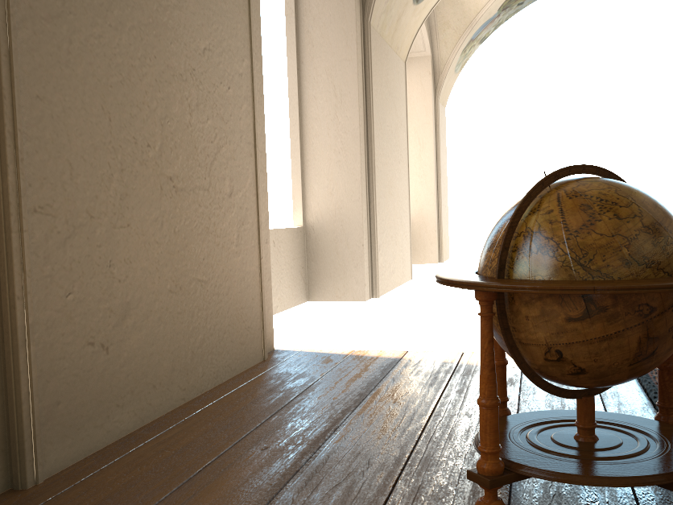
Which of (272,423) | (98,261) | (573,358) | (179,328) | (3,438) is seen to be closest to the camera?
(573,358)

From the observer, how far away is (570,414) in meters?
3.52

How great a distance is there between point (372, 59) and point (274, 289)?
13.1ft

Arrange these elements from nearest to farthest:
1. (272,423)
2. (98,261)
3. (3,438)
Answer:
(3,438), (98,261), (272,423)

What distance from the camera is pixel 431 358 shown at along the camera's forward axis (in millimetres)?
6233

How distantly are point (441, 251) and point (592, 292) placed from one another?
16.2m

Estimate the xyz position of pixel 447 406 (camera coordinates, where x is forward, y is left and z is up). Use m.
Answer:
(4.65, -0.73, -1.00)

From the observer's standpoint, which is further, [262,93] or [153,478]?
[262,93]

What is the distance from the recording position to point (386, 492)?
10.6 ft

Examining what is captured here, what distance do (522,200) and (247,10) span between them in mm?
4116

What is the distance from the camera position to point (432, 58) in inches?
714

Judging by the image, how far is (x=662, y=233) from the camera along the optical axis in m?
2.74

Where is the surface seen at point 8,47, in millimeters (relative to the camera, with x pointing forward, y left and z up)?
(3383, 1550, 970)

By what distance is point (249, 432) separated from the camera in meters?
4.24

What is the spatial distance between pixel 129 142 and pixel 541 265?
271 cm

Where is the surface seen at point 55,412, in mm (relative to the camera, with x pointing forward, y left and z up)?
(3640, 1437, -819)

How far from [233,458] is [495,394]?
1.59 meters

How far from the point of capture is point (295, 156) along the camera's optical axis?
10.7 metres

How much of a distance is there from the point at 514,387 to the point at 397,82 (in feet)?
29.0

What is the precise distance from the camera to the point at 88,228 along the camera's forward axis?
13.0 feet

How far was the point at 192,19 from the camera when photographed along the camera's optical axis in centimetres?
522

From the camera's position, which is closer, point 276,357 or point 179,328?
point 179,328

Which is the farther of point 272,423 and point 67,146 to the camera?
point 272,423
